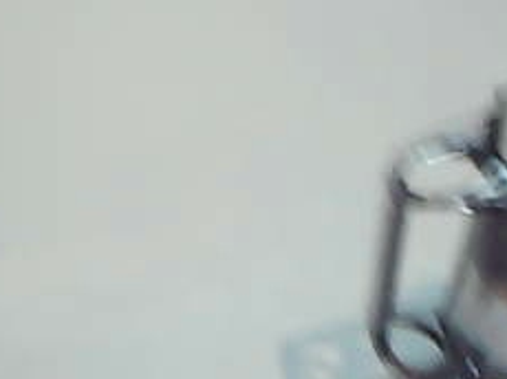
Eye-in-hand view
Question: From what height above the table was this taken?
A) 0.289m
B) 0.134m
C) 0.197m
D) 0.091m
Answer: A) 0.289m

